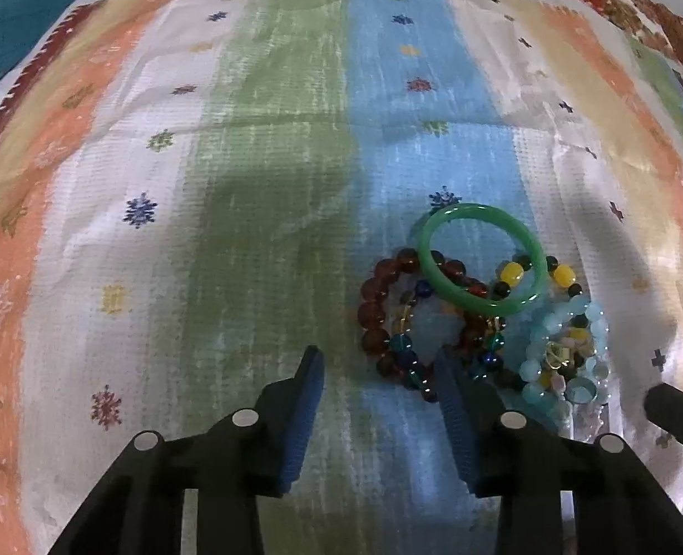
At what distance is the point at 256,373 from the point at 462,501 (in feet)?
0.377

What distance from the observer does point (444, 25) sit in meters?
0.270

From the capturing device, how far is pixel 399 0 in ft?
0.936

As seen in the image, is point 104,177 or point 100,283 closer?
point 100,283

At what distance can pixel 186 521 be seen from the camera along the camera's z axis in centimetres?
11.6

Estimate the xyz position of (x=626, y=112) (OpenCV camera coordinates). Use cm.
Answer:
(31.4, -18.8, 24.9)

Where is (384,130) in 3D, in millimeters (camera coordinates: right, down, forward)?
(26, -96, 208)

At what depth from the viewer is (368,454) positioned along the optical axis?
0.138 metres

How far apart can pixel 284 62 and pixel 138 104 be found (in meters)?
0.124

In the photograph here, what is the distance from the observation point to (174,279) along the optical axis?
164 millimetres

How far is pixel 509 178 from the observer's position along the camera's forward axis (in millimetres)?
198

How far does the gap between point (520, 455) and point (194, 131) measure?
0.244 meters

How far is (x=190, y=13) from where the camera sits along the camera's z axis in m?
0.264

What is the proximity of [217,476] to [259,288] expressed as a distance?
0.369 ft

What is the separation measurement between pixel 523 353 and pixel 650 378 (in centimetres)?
10.6

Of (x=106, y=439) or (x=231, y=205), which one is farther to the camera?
(x=231, y=205)

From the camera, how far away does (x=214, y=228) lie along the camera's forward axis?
17.8 centimetres

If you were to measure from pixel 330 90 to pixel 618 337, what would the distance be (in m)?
0.260

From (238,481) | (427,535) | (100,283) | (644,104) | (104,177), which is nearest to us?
(238,481)

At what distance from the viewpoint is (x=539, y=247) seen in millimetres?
170

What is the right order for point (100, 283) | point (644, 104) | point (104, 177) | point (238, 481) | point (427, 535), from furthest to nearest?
point (644, 104), point (104, 177), point (100, 283), point (427, 535), point (238, 481)

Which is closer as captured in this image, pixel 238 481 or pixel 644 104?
pixel 238 481

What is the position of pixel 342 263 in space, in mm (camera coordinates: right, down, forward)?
(0, -7, 176)
